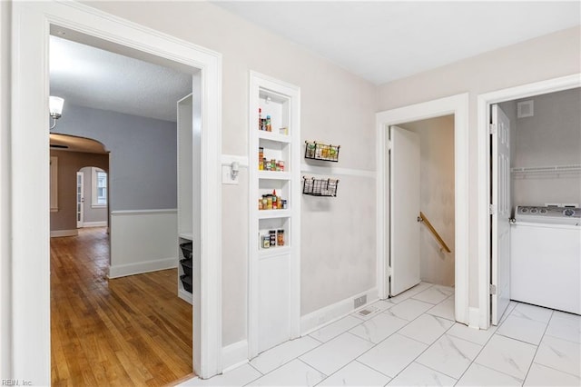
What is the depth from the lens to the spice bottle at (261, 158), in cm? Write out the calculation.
Edge pixels: (261, 147), (261, 170)
Physical size across the view ≈ 18.4 cm
Size in the image = 170 − 147 = 23 px
Focal length ≈ 290 px
Distance from the camera = focal length × physical size / size in the image = 290 × 18.4 / 23 = 232.0 cm
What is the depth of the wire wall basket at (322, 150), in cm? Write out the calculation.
Edge pixels: (305, 149), (339, 153)
Physical size across the view ≈ 31.3 cm
Size in the image = √((339 − 305)² + (153 − 149)²) = 34 px
Distance from the camera = focal length × physical size / size in the image = 290 × 31.3 / 34 = 267.0 cm
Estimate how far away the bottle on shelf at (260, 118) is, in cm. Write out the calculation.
Edge pixels: (261, 108), (261, 129)
Physical size across the view ≈ 17.4 cm
Size in the image = 129 − 108 = 21 px
Distance from the camera = focal length × physical size / size in the image = 290 × 17.4 / 21 = 240.3 cm
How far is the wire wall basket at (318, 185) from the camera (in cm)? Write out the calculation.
Edge pixels: (302, 185), (337, 188)
Physical size across the view ≈ 31.9 cm
Size in the image = √((337 − 302)² + (188 − 185)²) = 35 px
Distance from the camera = focal length × physical size / size in the image = 290 × 31.9 / 35 = 264.3 cm
